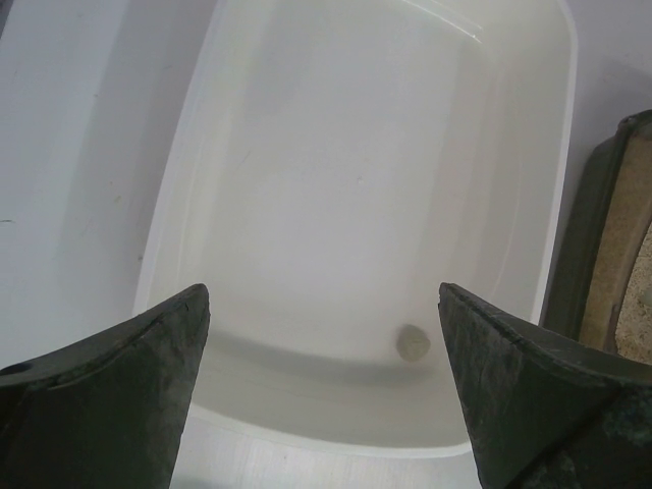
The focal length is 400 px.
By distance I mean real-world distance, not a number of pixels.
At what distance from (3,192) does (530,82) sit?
20.20 inches

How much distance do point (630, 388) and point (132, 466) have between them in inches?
3.97

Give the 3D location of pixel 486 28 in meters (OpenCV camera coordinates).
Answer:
(0.173, -0.239, 0.431)

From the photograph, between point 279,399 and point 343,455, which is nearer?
point 279,399

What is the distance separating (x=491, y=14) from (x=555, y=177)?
0.196m

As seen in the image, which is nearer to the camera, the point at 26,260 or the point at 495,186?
the point at 26,260

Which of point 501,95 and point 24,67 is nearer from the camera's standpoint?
point 24,67

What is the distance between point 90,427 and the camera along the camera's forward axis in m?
0.076

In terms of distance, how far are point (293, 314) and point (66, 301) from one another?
0.657ft

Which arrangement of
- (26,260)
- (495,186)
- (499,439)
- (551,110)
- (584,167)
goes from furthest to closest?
(584,167)
(495,186)
(551,110)
(26,260)
(499,439)

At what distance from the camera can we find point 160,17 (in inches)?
14.77

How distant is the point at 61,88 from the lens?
1.155ft

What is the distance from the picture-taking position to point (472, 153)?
44.3 cm

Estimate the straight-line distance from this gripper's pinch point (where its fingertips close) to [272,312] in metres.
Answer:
0.243

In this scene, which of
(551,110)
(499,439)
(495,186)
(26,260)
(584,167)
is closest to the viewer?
(499,439)

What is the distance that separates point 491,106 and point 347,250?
23.7cm

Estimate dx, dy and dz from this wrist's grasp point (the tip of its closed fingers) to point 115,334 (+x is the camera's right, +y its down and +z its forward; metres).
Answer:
(-0.050, 0.004, -0.052)

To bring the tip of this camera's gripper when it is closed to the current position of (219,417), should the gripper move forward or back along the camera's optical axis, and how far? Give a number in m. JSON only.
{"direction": "forward", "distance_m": 0.133}

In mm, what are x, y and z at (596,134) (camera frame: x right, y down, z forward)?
(333, -138, 489)

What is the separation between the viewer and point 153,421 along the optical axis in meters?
0.102

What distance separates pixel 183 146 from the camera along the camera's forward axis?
0.941ft

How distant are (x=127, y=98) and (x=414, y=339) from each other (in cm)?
36.5

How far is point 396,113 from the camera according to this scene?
0.425m

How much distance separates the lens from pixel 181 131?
11.27 inches

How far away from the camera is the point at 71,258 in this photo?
13.58 inches

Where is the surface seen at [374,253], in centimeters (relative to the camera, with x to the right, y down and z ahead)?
(4.7, 0.8, 40.9)

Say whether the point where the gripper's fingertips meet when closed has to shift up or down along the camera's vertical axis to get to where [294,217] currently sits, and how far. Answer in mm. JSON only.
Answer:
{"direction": "up", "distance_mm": 46}
